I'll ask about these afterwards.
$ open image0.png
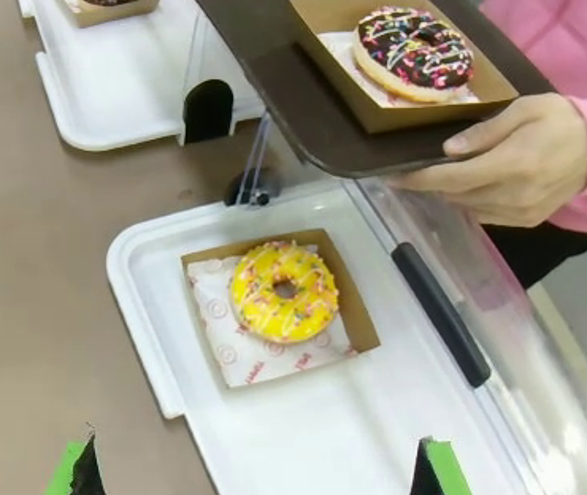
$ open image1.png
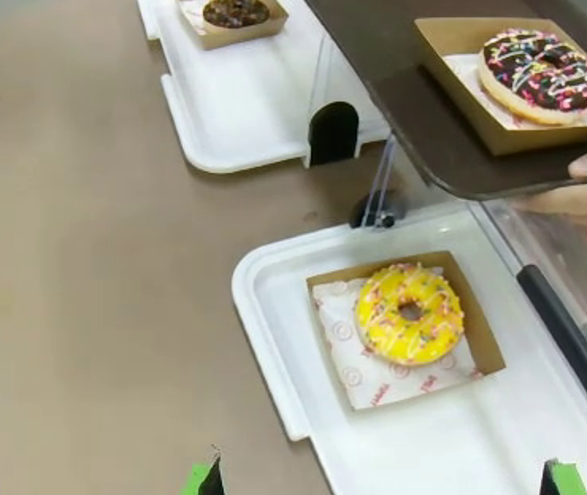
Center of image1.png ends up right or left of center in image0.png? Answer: Left
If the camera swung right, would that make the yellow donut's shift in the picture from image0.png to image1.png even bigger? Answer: No
